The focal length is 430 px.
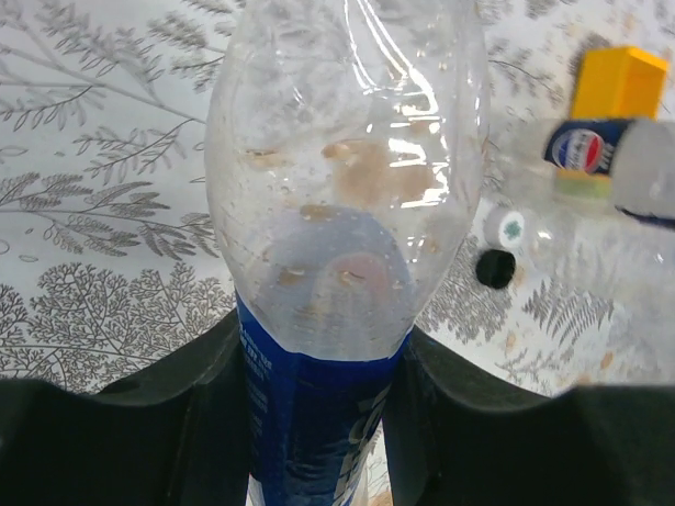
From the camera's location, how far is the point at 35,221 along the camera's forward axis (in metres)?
0.176

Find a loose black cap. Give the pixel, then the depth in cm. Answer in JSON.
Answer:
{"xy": [494, 269], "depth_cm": 32.4}

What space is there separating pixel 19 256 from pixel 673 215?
1.030 feet

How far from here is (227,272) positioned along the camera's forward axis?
0.740 ft

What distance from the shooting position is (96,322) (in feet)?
0.646

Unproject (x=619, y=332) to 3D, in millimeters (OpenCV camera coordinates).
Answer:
(308, 86, 475)

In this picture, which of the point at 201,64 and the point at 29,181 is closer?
the point at 29,181

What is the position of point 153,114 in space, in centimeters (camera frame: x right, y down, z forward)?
(-8.3, -6.2, 19.0)

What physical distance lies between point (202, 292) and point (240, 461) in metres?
0.146

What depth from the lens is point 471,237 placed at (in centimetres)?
31.7

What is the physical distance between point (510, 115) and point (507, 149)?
24 millimetres

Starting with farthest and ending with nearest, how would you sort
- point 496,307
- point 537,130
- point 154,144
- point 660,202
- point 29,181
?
1. point 496,307
2. point 537,130
3. point 660,202
4. point 154,144
5. point 29,181

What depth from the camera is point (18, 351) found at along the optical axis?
0.183m

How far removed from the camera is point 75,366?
0.196 metres

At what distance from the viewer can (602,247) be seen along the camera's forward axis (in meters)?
0.416

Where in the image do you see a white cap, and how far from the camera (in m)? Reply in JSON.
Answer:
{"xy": [506, 225], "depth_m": 0.315}

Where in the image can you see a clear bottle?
[344, 173]

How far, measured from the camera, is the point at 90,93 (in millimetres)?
176

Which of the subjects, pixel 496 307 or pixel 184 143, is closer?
pixel 184 143

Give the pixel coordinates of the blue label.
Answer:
(311, 415)

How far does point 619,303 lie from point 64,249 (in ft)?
1.655
